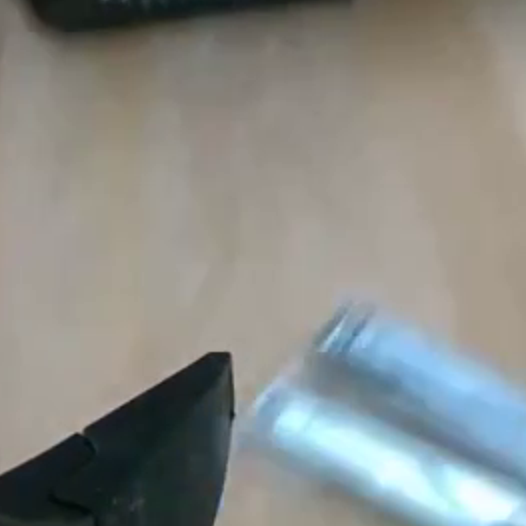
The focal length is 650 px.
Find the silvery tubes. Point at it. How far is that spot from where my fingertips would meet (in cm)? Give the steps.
Where the fingertips would meet: pixel (386, 376), depth ≈ 10.9 cm
Silvery tubes: pixel (399, 441), depth ≈ 17.1 cm
Ahead = object depth − fingertip depth = 17.1 − 10.9 = 6.2 cm
Right of the fingertips ≈ 0.9 cm
Down from the fingertips ≈ 2.8 cm
Distance = √(ahead² + right² + down²) = √(6.2² + 0.9² + 2.8²) = 6.9 cm
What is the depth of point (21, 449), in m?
0.167
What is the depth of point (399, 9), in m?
0.270
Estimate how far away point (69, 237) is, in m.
0.202
